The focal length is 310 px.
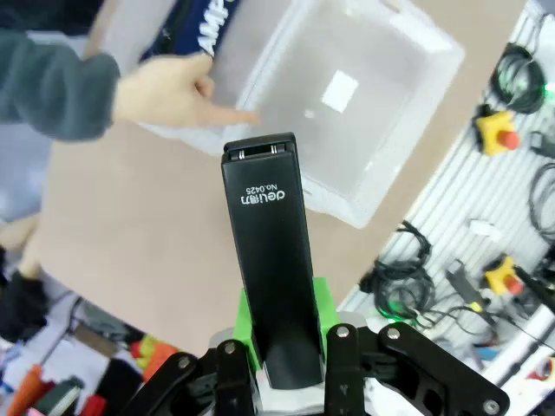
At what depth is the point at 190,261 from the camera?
1.694 ft

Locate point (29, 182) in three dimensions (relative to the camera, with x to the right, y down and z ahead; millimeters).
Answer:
(-1118, -149, 1140)

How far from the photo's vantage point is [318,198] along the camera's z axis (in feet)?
1.442

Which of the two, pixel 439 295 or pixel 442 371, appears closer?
pixel 442 371

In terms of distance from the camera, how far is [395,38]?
1.305 ft

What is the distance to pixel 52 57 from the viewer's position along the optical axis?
212mm

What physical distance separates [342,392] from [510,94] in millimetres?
676

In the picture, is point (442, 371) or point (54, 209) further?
point (54, 209)

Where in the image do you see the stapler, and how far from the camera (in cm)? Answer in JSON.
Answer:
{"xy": [269, 260], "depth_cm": 12.8}

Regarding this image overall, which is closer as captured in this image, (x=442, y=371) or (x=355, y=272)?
(x=442, y=371)

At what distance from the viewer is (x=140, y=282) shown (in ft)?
1.717

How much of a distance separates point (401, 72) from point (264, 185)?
0.421 meters

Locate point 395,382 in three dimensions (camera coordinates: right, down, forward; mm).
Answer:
(46, 62, 99)

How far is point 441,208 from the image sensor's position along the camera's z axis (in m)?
0.584

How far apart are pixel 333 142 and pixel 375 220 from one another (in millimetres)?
145

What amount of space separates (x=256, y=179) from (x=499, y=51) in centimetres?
49.8

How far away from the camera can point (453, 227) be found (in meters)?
0.593

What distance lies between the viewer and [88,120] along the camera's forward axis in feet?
0.808
